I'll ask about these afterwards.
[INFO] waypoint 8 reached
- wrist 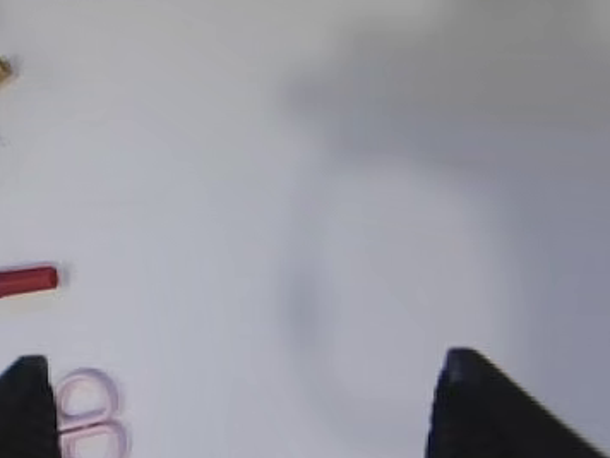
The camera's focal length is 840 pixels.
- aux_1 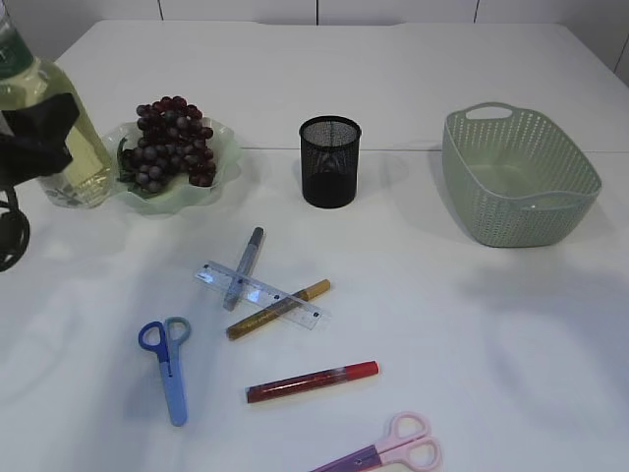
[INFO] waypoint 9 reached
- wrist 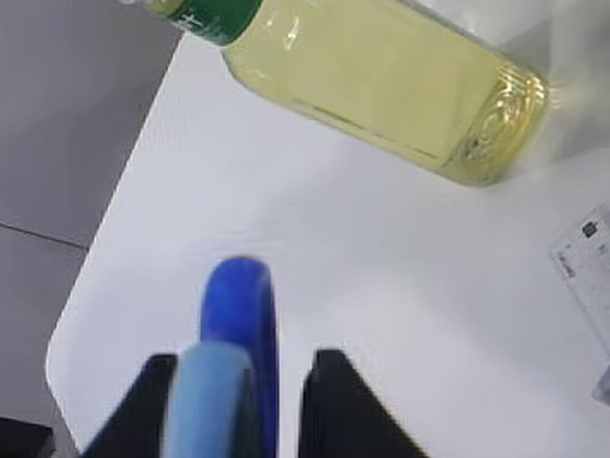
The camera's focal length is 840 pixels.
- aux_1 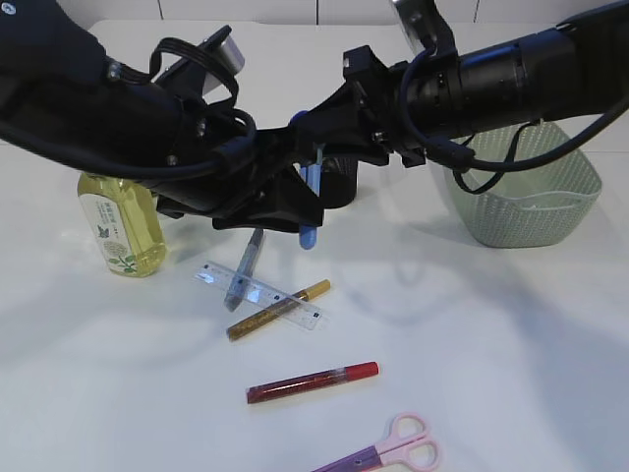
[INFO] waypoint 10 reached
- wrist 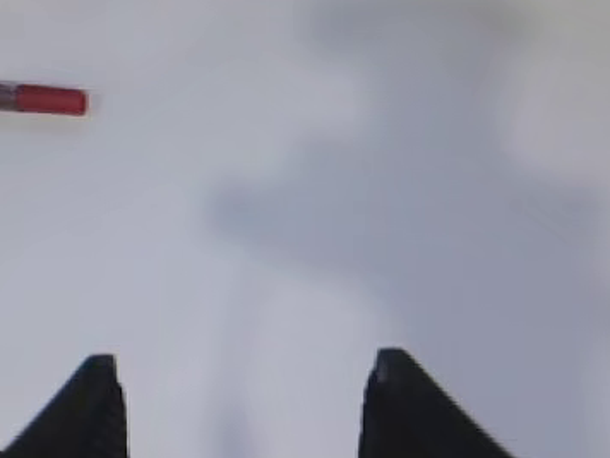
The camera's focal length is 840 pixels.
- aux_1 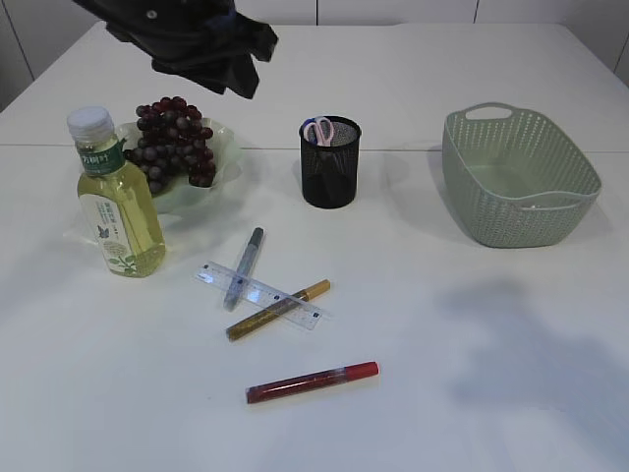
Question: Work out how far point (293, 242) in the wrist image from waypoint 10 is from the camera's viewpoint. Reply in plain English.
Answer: The distance between the lens and point (293, 242) in the wrist image from waypoint 10 is 398 millimetres.

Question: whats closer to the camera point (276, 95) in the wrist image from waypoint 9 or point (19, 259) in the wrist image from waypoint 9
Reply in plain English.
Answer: Between point (276, 95) in the wrist image from waypoint 9 and point (19, 259) in the wrist image from waypoint 9, the one more in the foreground is point (276, 95) in the wrist image from waypoint 9.

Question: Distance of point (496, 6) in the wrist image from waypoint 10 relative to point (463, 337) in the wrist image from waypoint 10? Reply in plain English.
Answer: Measured point to point, point (463, 337) in the wrist image from waypoint 10 and point (496, 6) in the wrist image from waypoint 10 are 160 millimetres apart.

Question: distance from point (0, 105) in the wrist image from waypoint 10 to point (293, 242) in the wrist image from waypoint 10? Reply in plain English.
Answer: A straight line from point (0, 105) in the wrist image from waypoint 10 to point (293, 242) in the wrist image from waypoint 10 would be 159 millimetres long.

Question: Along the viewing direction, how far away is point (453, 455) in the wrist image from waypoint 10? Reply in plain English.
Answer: Seen from the camera, point (453, 455) in the wrist image from waypoint 10 lies at a depth of 90 millimetres.

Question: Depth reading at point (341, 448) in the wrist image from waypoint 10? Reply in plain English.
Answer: The distance from the camera to point (341, 448) in the wrist image from waypoint 10 comes out to 383 millimetres.

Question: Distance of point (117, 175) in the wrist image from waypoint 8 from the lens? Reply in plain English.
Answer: The distance between the lens and point (117, 175) in the wrist image from waypoint 8 is 435 millimetres.

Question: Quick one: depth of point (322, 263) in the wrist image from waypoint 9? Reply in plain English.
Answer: The camera is separated from point (322, 263) in the wrist image from waypoint 9 by 482 millimetres.

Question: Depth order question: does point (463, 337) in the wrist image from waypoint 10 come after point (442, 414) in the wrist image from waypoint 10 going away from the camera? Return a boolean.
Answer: true

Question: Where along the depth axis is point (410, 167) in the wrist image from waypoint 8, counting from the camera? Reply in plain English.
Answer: Point (410, 167) in the wrist image from waypoint 8 has a depth from the camera of 411 millimetres.

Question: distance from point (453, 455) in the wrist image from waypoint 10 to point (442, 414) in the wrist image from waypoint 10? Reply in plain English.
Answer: The distance separating point (453, 455) in the wrist image from waypoint 10 and point (442, 414) in the wrist image from waypoint 10 is roughly 9 millimetres.

